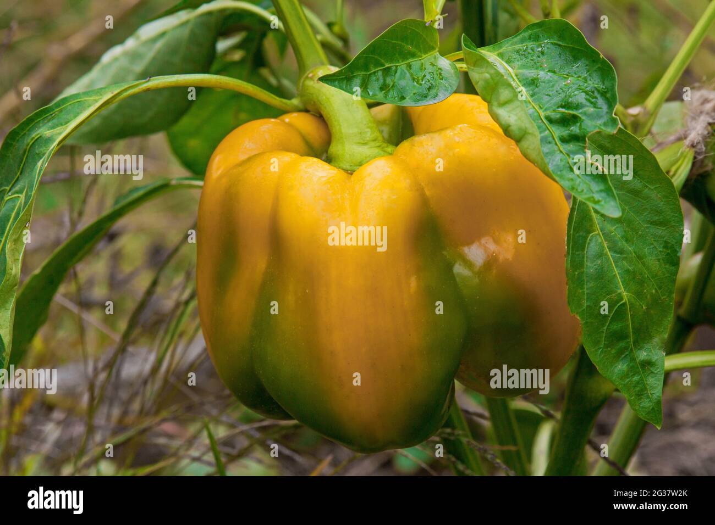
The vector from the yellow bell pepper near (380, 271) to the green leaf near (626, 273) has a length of 57 mm.
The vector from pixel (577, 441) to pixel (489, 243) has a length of 80 mm.
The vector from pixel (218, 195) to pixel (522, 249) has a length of 78 mm.
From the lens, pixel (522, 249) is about 268 mm away.
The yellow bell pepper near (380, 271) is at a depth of 261 mm.
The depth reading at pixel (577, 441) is 316 mm.
